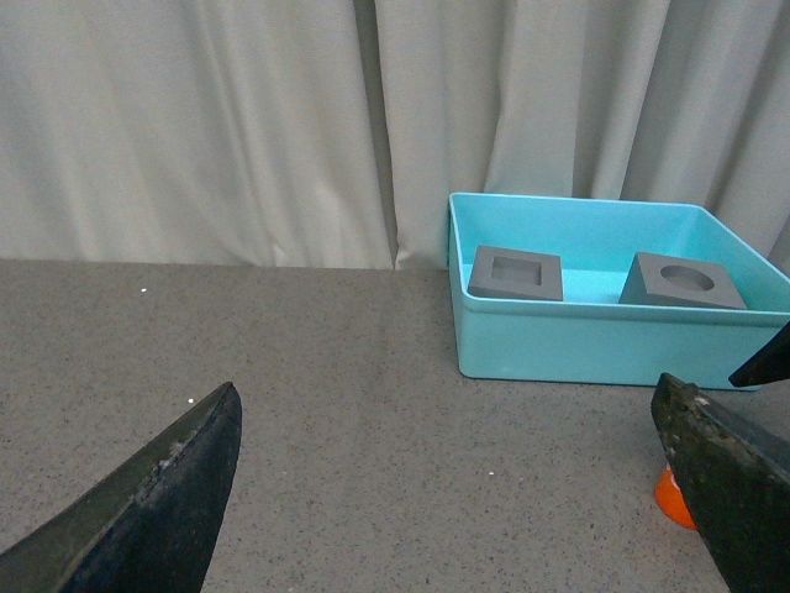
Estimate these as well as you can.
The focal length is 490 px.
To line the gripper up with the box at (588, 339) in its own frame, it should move 16.7 cm to the right and 18.4 cm down.
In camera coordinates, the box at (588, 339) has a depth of 44.7 cm.
